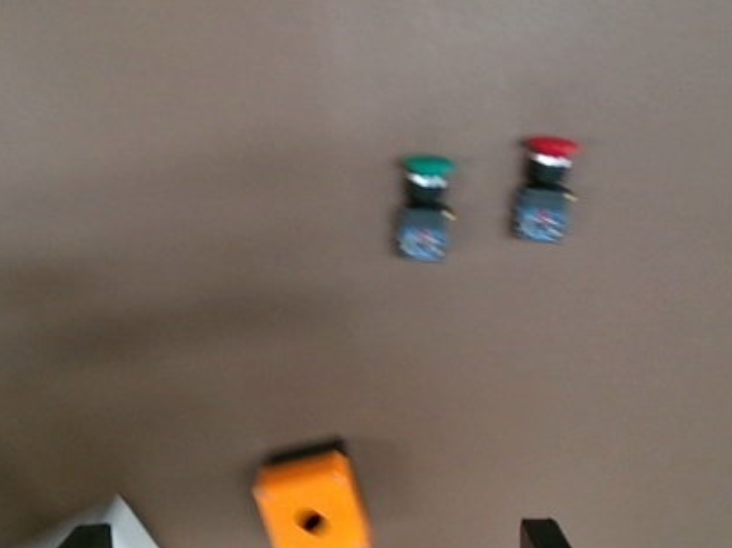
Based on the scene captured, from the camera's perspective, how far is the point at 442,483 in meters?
0.620

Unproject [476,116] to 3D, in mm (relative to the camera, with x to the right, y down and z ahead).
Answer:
(86, -122, 536)

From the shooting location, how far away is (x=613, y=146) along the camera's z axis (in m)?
0.541

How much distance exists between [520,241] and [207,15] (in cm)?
30.0

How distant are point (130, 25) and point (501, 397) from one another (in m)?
0.424

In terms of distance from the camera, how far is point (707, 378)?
59.2cm

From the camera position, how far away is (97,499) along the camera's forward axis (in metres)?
0.624

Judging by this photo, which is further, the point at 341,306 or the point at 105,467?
the point at 105,467

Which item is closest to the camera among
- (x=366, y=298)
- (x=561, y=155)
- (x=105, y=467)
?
(x=561, y=155)

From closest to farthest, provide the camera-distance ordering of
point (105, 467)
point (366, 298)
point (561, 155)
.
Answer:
point (561, 155), point (366, 298), point (105, 467)

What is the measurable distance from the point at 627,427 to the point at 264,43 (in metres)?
0.445

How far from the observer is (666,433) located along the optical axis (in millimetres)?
606

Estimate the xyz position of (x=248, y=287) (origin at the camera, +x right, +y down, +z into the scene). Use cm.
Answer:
(-9.7, 1.1, 57.2)

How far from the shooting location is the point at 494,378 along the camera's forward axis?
0.593 metres

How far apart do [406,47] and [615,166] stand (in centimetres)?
18.9

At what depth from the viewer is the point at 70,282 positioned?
0.571m

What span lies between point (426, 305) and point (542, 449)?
172 mm

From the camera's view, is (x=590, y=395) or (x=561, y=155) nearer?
(x=561, y=155)

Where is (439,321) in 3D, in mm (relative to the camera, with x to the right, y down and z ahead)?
(61, 40, 579)

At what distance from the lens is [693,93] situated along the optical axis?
0.530 m

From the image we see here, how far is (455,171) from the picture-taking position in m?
0.547

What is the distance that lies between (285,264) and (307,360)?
0.086m

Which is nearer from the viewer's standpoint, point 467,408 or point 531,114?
point 531,114
